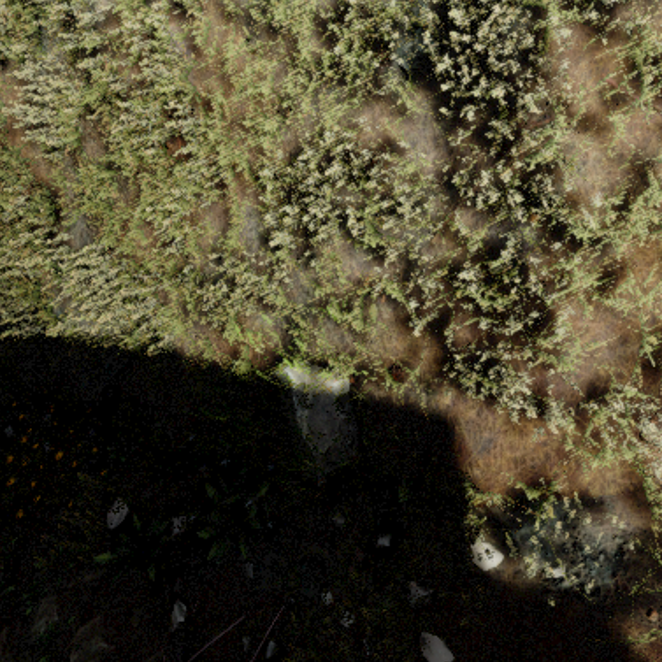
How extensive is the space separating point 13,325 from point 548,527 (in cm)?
323

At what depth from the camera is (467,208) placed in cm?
243

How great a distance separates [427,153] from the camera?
2394 mm

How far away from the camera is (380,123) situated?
240 cm

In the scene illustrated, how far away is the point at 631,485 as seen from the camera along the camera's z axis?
2475 millimetres

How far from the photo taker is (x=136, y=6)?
243 centimetres

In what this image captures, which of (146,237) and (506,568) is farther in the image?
(146,237)

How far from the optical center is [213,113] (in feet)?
8.03

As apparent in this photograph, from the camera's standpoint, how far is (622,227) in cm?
233

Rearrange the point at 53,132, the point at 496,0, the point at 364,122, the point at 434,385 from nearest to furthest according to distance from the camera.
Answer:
the point at 496,0 < the point at 364,122 < the point at 434,385 < the point at 53,132

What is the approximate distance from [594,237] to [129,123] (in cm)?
222

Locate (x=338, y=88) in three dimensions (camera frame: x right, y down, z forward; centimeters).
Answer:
(3, -108, 236)

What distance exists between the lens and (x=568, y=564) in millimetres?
2415

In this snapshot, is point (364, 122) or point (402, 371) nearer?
point (364, 122)

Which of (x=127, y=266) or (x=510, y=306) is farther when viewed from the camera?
(x=127, y=266)

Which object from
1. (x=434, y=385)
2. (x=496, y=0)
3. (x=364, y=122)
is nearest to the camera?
(x=496, y=0)

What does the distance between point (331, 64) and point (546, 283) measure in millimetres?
1322

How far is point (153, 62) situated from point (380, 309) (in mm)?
1630

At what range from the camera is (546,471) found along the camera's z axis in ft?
8.29

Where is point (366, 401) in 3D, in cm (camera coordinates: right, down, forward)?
(16, 31, 276)

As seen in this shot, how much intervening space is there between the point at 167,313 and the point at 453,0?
6.52 ft

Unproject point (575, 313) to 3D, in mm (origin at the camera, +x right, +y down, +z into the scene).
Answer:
(962, -89, 2338)

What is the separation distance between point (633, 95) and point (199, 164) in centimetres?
185
